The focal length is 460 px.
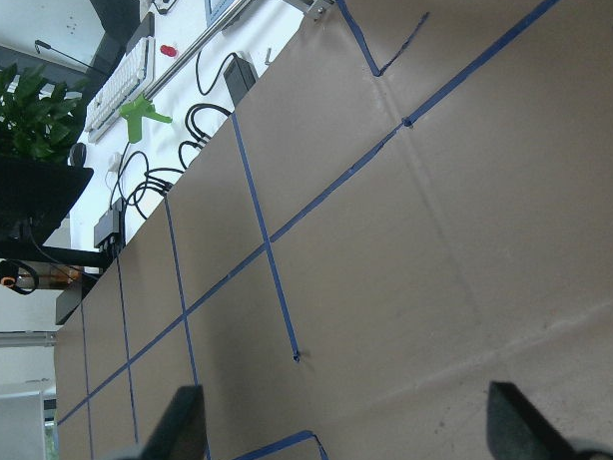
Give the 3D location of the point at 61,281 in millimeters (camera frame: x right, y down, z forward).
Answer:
(-698, 148, 1326)

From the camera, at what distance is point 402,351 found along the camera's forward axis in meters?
0.45

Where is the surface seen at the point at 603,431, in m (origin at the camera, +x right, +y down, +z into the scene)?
(0.207, 0.141, 0.322)

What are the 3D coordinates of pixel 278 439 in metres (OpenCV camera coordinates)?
(-0.035, 0.256, 0.569)

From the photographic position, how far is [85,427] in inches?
41.29

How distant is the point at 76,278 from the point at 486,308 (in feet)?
3.73

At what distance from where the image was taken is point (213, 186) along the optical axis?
748 millimetres

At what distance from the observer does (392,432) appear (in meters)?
0.45

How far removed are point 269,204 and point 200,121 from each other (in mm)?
380

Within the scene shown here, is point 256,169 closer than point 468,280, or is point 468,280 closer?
point 468,280

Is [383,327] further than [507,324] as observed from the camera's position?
Yes

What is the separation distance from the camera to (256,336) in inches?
24.52

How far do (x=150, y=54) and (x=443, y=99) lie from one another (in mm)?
954

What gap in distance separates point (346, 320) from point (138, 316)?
547 mm

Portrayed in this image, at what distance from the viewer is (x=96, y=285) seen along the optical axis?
1095 millimetres

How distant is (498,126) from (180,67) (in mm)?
693

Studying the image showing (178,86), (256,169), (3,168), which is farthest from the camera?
(178,86)

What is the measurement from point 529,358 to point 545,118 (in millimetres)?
193

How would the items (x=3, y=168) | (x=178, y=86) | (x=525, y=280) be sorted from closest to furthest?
(x=525, y=280), (x=3, y=168), (x=178, y=86)

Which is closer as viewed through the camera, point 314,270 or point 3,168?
point 314,270

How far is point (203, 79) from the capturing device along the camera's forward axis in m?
0.97

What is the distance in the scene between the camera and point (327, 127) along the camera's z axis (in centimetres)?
56.4

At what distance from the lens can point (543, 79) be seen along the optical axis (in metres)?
0.38
